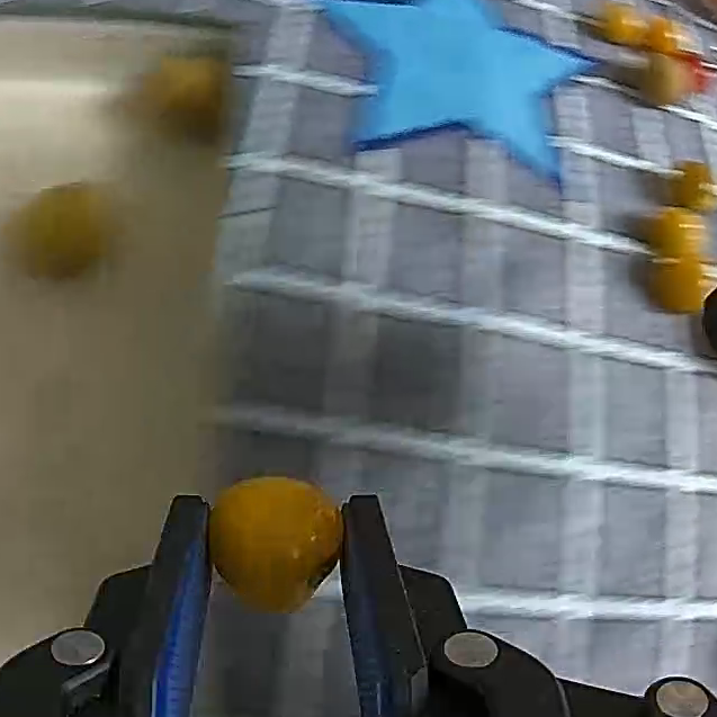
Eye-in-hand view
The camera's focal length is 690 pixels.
Input: Would the yellow-green fruit located at <65, 226> take up less of the picture if it were relocated to the yellow cherry tomato located at <271, 531>'s position?
[a] yes
[b] no
Output: [b]
Input: Which side of the yellow cherry tomato located at <271, 531> needs a block so the yellow-green fruit located at <65, 226> can't slide sideways into it, right or left, from the camera's view?
[a] left
[b] right
Output: [a]
Input: Suppose the lens is sharp at the distance of the yellow cherry tomato located at <271, 531>. Is the yellow-green fruit located at <65, 226> blurry from being in front of the focus or behind the focus?
[a] in front of the focus
[b] behind the focus
Output: [b]
